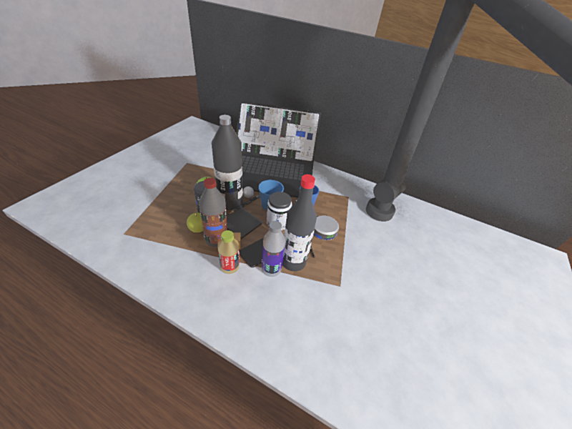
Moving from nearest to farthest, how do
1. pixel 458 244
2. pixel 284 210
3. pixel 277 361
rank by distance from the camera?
pixel 277 361
pixel 284 210
pixel 458 244

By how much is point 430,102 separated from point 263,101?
75.4 cm

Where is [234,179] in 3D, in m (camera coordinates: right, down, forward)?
(-0.160, -0.109, 0.884)

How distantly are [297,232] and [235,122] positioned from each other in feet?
3.05

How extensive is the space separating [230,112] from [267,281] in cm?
95.5

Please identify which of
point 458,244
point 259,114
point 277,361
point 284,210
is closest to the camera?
point 277,361

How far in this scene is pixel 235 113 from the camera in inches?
54.59

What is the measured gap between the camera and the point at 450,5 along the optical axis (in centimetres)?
60.6

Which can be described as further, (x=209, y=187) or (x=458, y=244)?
(x=458, y=244)

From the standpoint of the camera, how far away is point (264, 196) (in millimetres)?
929

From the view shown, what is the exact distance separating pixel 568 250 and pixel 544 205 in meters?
1.48

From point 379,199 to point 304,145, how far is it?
1.349 ft

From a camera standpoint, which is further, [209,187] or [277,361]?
[209,187]

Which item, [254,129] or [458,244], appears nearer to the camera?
[458,244]

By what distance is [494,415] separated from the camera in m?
0.59

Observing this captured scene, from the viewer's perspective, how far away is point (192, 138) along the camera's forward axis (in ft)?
4.20

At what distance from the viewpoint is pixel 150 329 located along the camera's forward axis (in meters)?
1.32

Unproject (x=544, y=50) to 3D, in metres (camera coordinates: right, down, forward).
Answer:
(0.442, -0.281, 0.483)

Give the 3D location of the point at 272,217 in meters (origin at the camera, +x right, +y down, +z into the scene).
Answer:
(-0.041, 0.008, 0.873)

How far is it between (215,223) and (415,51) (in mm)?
824

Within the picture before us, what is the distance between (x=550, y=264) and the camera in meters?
0.92

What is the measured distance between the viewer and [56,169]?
81.94 inches

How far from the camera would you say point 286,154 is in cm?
119.5
